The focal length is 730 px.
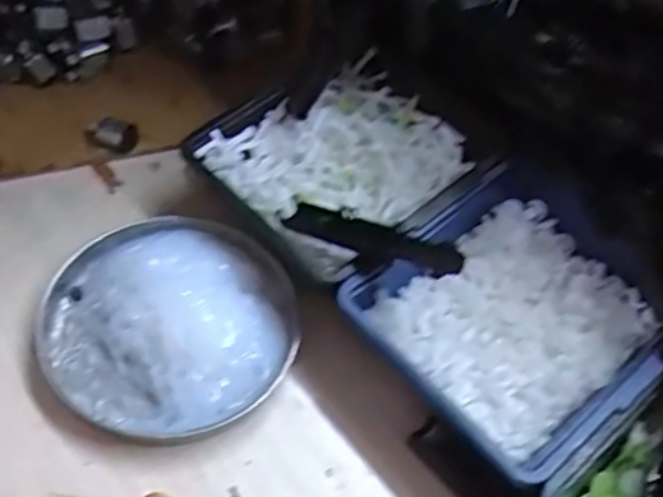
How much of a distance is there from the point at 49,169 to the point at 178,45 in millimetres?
141

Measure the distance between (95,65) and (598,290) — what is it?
15.36 inches

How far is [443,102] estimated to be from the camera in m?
0.490

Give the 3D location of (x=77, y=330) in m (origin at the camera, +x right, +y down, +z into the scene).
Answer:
(-0.151, 0.049, 0.438)

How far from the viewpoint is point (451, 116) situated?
0.488 meters

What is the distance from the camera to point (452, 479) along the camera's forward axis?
401mm

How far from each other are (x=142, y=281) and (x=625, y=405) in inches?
10.90

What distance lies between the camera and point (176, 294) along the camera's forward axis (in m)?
0.428

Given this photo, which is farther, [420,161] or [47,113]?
[47,113]

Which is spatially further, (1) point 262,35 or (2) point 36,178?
(1) point 262,35

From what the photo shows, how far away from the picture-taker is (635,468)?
0.391m

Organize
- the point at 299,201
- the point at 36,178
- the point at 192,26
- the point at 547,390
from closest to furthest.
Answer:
1. the point at 547,390
2. the point at 299,201
3. the point at 36,178
4. the point at 192,26

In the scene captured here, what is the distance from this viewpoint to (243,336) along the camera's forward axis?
0.425 metres

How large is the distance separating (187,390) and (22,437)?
0.090 meters

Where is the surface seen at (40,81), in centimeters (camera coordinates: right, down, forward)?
(-21.5, -12.4, 54.3)

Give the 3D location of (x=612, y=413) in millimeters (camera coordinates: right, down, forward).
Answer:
(142, 83, 370)

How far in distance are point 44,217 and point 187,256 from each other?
0.366 ft

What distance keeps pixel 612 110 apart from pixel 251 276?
24.0 centimetres

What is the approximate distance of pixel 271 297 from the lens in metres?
0.454

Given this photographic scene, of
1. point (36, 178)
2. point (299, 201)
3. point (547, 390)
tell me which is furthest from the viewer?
point (36, 178)

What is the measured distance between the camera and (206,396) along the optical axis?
407 millimetres

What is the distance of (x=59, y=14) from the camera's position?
1.717ft

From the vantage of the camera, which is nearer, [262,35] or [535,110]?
[535,110]
